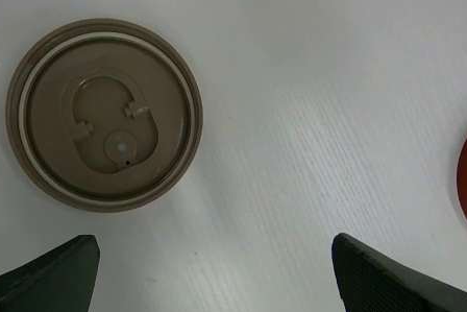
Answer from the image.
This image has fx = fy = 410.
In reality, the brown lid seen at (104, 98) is 11.8 cm wide.
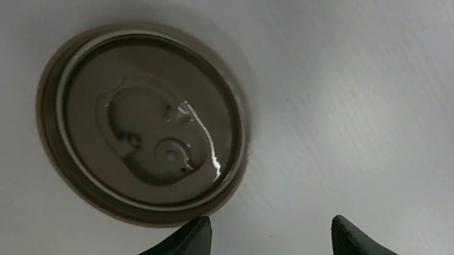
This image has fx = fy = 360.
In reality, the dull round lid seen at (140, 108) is 11.3 cm wide.
